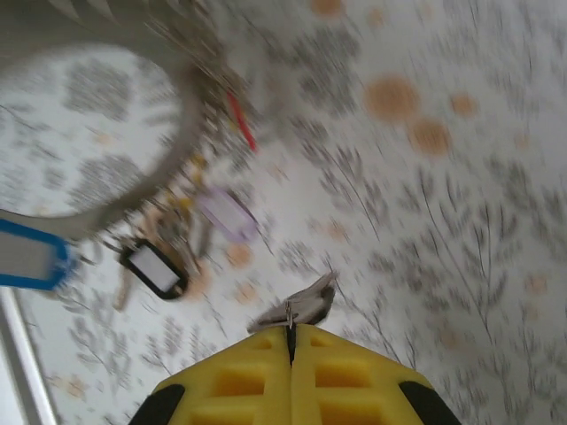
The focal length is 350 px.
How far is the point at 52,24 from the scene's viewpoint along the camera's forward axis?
30.8 centimetres

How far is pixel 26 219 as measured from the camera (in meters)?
0.260

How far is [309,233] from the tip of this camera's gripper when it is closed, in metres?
0.149

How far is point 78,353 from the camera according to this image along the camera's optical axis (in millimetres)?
231

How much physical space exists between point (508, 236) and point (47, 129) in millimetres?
359

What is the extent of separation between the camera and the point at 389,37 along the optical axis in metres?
0.279

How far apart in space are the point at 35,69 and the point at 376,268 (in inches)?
13.02

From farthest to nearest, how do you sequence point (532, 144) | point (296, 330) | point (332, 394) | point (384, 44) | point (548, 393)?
point (384, 44)
point (532, 144)
point (548, 393)
point (296, 330)
point (332, 394)

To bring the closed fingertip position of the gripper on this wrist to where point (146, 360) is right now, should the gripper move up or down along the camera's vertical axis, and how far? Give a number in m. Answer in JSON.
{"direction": "down", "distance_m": 0.062}

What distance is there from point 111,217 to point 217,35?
0.571 feet

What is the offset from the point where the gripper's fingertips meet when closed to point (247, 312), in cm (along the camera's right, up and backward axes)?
(-2.7, -3.1, -13.6)

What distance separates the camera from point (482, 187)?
0.239 meters

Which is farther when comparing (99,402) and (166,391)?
(99,402)

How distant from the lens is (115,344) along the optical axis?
231 millimetres

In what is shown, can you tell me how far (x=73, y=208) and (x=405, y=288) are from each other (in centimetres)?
24.7

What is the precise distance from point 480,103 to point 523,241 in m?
0.106

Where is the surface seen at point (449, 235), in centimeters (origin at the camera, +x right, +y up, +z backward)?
(11.0, -1.5, -23.2)

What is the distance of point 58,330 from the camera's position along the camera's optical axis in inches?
9.30

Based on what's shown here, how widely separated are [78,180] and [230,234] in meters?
0.131

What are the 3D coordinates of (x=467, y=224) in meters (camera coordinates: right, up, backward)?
(0.123, -0.008, -0.233)

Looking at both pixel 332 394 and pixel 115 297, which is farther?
pixel 115 297

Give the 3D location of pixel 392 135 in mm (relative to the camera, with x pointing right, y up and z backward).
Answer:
(79, 56, -255)

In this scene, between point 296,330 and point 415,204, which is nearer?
point 296,330

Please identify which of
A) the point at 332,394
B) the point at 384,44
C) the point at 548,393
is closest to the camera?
the point at 332,394

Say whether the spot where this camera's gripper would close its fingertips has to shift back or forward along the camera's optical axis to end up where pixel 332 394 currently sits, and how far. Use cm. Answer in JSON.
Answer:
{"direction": "back", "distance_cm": 3.4}

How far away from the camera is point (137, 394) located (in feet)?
0.725

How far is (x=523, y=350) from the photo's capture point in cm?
21.0
